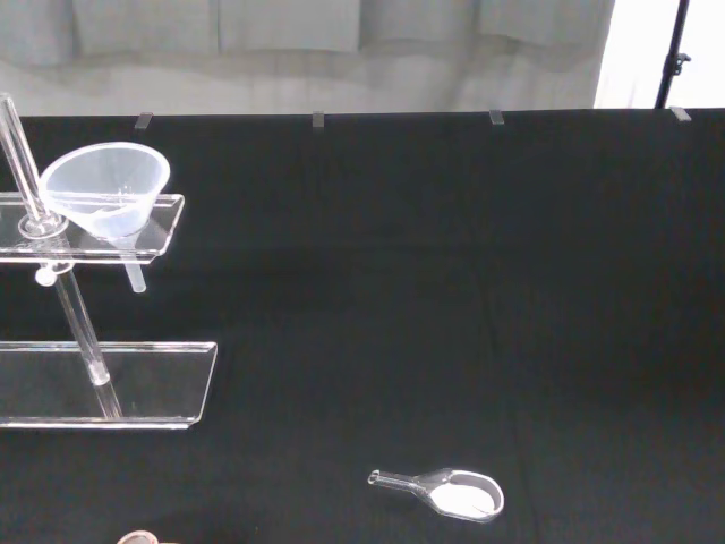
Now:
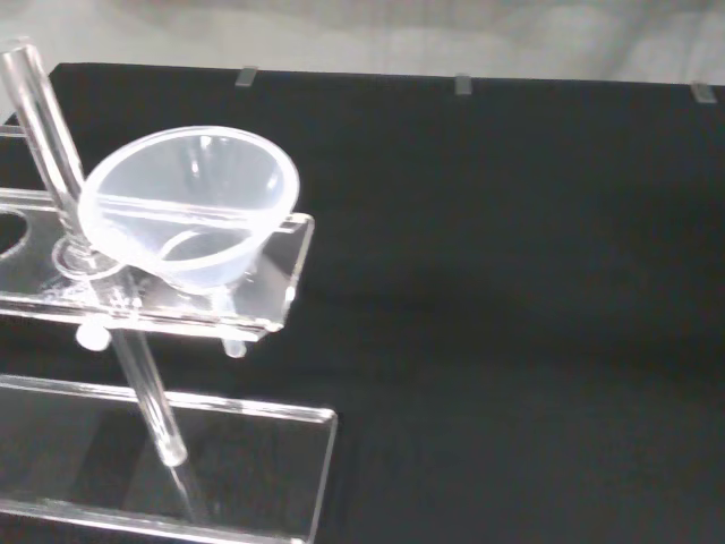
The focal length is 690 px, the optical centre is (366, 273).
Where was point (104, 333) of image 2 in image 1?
[52, 273]
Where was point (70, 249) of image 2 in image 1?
[29, 222]
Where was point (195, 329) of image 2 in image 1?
[108, 260]
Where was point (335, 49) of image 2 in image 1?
[222, 95]
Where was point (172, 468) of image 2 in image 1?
[100, 386]
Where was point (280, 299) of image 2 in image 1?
[163, 242]
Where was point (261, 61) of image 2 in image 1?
[155, 109]
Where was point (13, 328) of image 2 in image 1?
out of view
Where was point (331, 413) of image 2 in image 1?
[214, 344]
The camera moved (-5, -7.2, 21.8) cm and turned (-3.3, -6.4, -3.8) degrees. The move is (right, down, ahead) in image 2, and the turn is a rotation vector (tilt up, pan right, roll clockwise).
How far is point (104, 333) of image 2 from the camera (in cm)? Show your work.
Same point in image 1: (52, 273)
Lens distortion: small
Corrected for the turn = (52, 273) rotated by (3.3, 6.4, 3.8) degrees = (142, 217)
Disparity in y = 217 − 333 = -116 px
Pixels from centre = 217 − 273 = -56 px
Depth = (focal length × move down − pixels from centre × move ahead) ÷ disparity = (690 × (-7.2) − (-56) × 21.8) ÷ (-116) = (-4968 − (-1220.8)) ÷ (-116) = -3747.2 ÷ (-116) = 32.3 cm
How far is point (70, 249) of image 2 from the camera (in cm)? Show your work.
Same point in image 1: (29, 222)
Lens distortion: small
Corrected for the turn = (29, 222) rotated by (3.3, 6.4, 3.8) degrees = (123, 166)
Disparity in y = 166 − 249 = -83 px
Pixels from centre = 166 − 273 = -107 px
Depth = (focal length × move down − pixels from centre × move ahead) ÷ disparity = (690 × (-7.2) − (-107) × 21.8) ÷ (-83) = (-4968 − (-2332.6)) ÷ (-83) = -2635.4 ÷ (-83) = 31.8 cm
